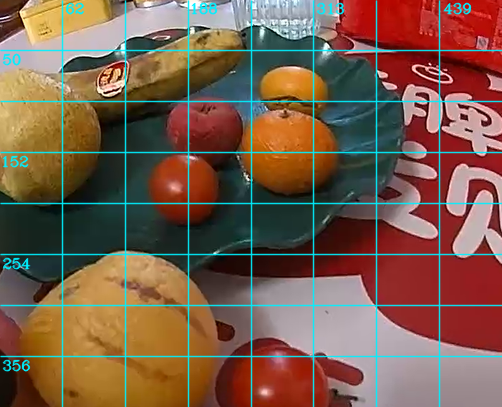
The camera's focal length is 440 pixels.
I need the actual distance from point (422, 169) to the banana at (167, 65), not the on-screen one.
143 millimetres
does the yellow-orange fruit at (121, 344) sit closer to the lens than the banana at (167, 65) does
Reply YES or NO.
YES
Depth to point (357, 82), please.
242 millimetres
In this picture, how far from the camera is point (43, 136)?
167 millimetres
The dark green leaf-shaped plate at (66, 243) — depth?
174 millimetres
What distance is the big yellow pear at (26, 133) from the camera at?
164 millimetres
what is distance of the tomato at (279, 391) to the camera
107 millimetres
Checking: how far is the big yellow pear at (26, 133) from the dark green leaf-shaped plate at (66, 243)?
51 millimetres
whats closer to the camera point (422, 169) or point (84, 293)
point (84, 293)
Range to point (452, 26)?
305 millimetres
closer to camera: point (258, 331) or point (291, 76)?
point (258, 331)
